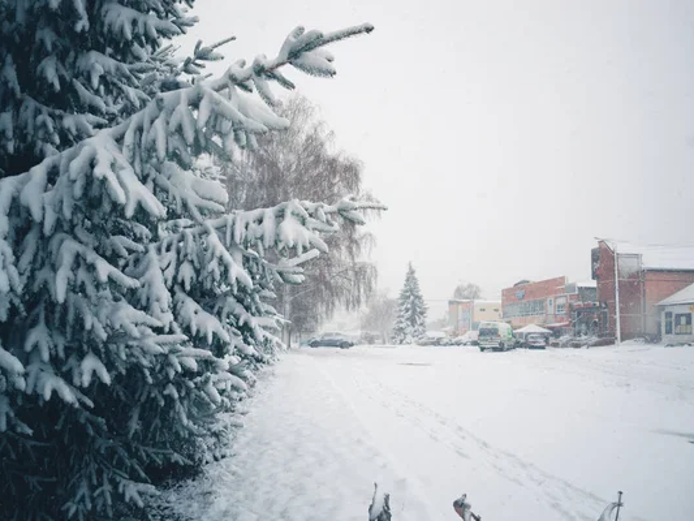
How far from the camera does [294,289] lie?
18.3 m

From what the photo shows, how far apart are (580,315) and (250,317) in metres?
43.9

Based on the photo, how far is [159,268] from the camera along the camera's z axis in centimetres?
250

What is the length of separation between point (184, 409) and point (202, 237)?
112 centimetres

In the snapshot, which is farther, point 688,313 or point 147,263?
point 688,313

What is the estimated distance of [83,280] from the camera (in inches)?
80.4

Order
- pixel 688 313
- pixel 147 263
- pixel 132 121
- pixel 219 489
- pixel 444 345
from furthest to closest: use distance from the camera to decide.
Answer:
1. pixel 444 345
2. pixel 688 313
3. pixel 219 489
4. pixel 147 263
5. pixel 132 121

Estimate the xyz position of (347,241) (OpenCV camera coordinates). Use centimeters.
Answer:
(-1, -74, 1653)

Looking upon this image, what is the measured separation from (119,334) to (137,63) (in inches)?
80.6

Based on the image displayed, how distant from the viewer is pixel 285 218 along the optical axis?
2573 millimetres

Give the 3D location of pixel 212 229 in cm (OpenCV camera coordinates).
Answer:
(-83, -19, 262)

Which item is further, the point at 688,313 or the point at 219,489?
the point at 688,313

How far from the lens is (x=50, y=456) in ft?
8.29

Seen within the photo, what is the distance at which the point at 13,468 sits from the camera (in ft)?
7.64

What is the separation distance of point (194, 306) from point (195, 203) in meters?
0.67

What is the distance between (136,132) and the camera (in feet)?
6.87

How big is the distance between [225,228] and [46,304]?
103cm

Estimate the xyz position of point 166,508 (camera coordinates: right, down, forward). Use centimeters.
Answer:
(-161, 220, 378)

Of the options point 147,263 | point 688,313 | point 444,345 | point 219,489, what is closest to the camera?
point 147,263

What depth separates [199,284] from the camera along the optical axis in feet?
9.37

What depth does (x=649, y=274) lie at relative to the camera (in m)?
34.8

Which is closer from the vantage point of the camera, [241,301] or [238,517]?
[241,301]

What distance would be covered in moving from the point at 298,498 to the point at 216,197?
3.20m
